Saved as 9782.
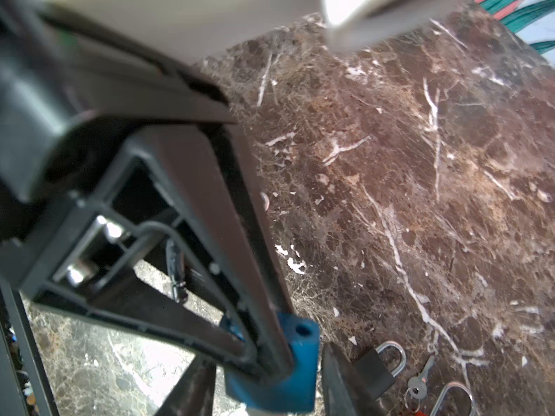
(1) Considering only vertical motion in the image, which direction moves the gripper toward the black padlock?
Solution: down
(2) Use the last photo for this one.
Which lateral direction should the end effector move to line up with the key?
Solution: right
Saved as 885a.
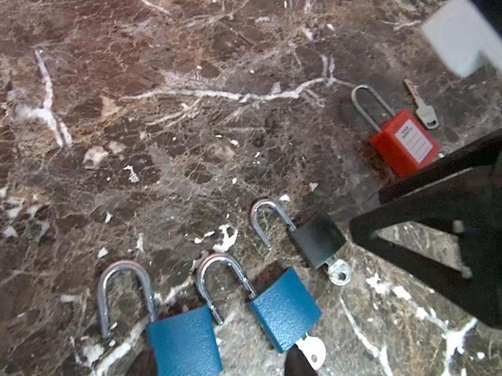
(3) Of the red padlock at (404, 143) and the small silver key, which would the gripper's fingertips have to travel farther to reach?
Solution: small silver key
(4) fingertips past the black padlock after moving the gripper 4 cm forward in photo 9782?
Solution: no
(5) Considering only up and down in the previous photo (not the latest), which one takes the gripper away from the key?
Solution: up
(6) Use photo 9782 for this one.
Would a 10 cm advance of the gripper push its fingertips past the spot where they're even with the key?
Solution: yes
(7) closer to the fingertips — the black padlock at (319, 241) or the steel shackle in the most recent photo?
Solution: steel shackle
